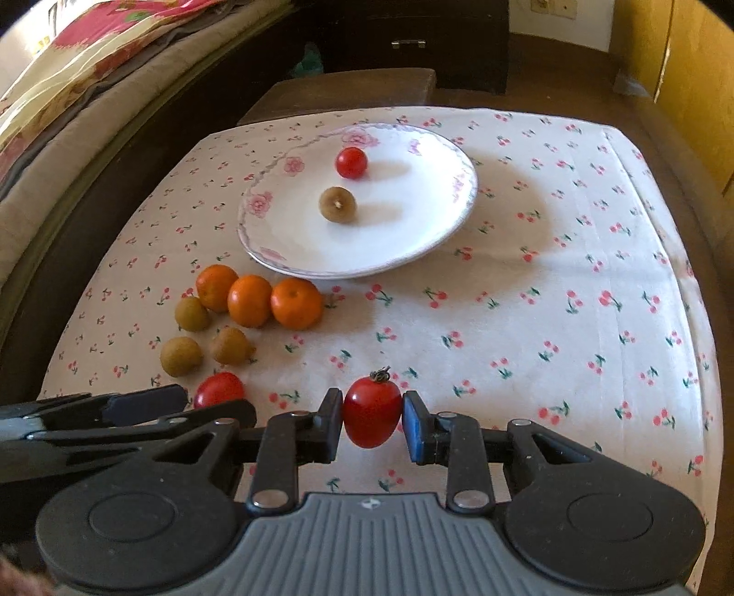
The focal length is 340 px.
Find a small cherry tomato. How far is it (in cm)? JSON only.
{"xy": [350, 162], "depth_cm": 26.5}
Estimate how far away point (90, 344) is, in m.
0.244
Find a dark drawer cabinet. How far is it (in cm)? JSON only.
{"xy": [413, 41], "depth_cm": 69.0}
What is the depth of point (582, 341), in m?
0.181
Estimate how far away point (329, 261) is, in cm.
23.7
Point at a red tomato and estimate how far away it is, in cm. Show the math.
Location: (371, 411)
Opposite edges: (357, 379), (387, 439)
Apparent span = √((387 − 357)² + (439 − 379)²) = 67 px
True span ≈ 2.8 cm
Depth = focal length × true span / apparent span = 340 × 2.8 / 67 = 14.2 cm
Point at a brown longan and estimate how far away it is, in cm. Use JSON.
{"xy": [338, 204], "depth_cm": 23.8}
